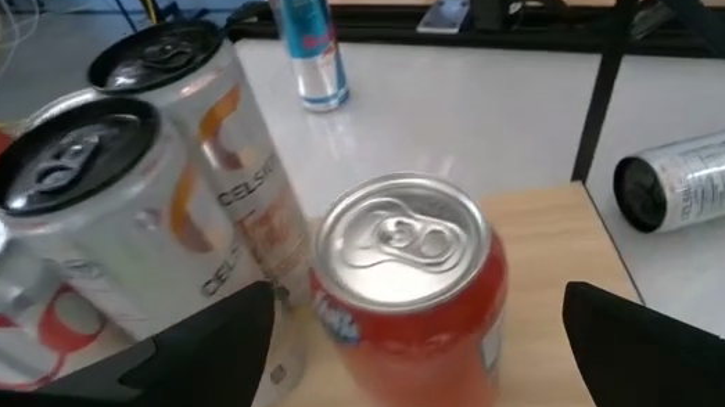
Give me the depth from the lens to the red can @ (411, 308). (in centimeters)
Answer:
11.8 centimetres.
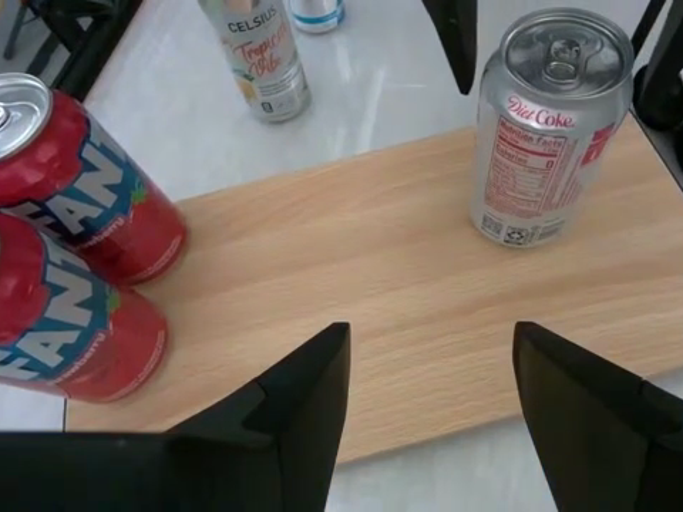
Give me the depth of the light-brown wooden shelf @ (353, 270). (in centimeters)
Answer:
28.5 centimetres.
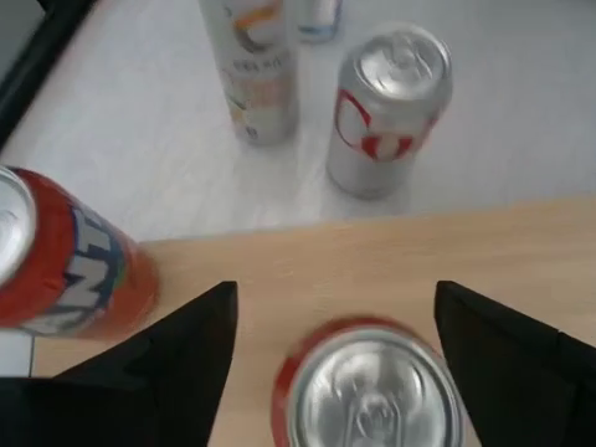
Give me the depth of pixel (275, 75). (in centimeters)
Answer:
25.9 centimetres.
